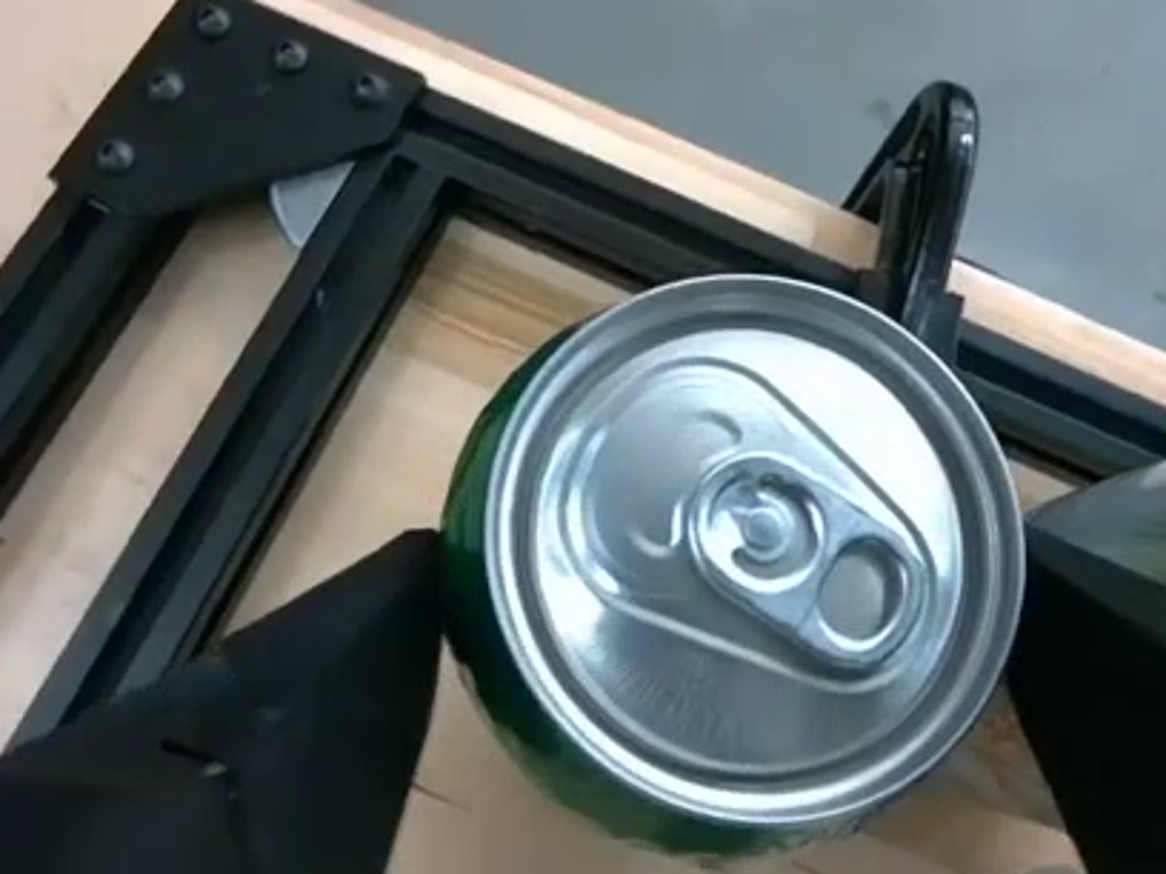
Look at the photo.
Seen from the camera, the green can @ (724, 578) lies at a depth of 9.3 centimeters.
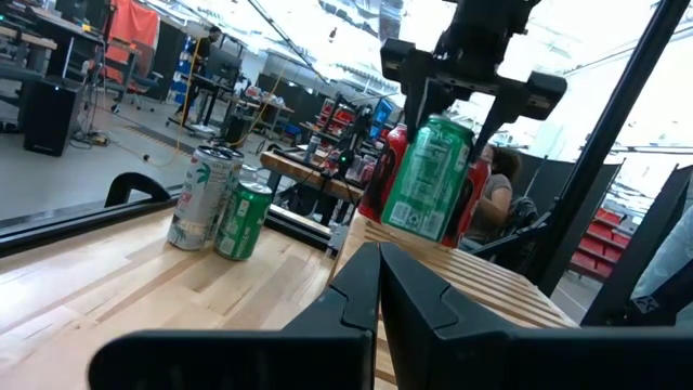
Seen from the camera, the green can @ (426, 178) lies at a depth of 35.0 centimeters.
